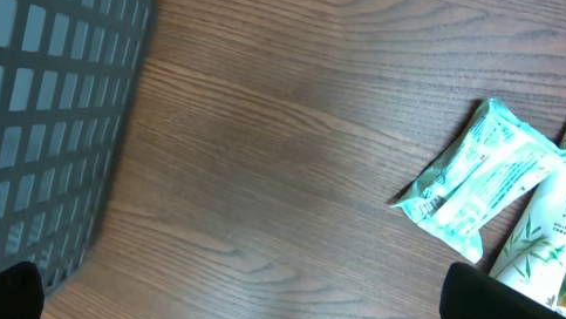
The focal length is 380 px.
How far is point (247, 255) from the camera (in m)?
0.40
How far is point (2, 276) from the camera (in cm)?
8.3
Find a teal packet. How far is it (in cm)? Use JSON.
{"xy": [503, 156], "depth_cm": 30.4}
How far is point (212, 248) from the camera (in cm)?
40.7
